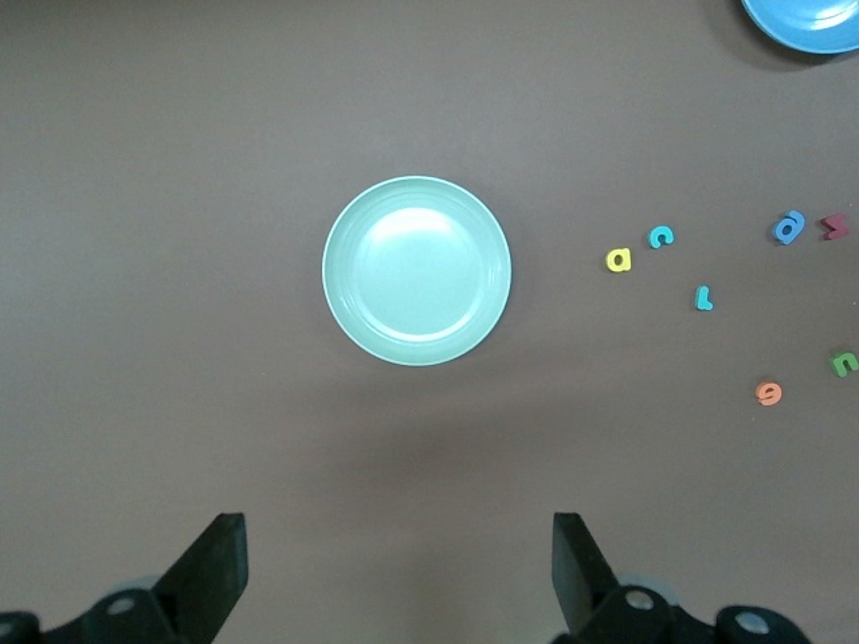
What distance along the pointing axis separates the jaws from the plate at pixel column 416, row 260? In m, please.
Answer:
0.408 meters
